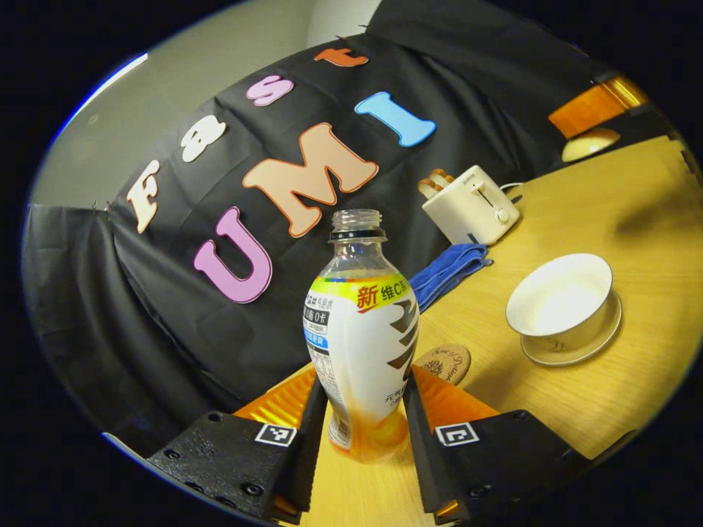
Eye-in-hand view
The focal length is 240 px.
Estimate the distance between the camera and the surface at (x=302, y=331). (Unit: centimetres) Answer: 71.6
Seen from the camera, which is farther off, the surface at (x=367, y=368) or the surface at (x=263, y=340)? Answer: surface at (x=263, y=340)
Say how far the surface at (x=308, y=401) is from the surface at (x=384, y=443). (Unit: centimetres) Answer: 6.5
How far does the camera sit from the surface at (x=308, y=401), in centimetres? Answer: 9.1
Compute the depth of the surface at (x=384, y=443) in camera coordinates. (Unit: centimetres) Answer: 10.1
